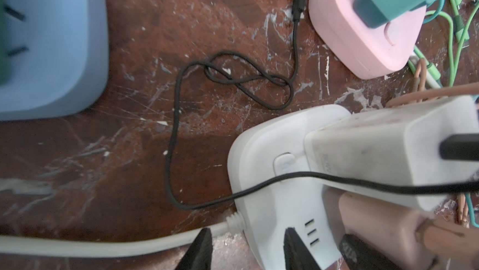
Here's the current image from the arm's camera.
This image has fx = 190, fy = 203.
Determine whether the blue socket at (42, 63) lies to the left or right of the gripper fingers in image coordinates.

Left

Which lateral direction should the pink socket at (356, 34) be displaced in so that it is horizontally centred in the frame, the camera remaining stationary?

Left

Should the gripper be moved down or up in the picture so that it moves away from the blue socket at (42, 63)?

Down

quick depth q: does the blue socket at (42, 63) need to go farther from the cam or closer to the cam to get to the pink socket at (356, 34)?

Farther

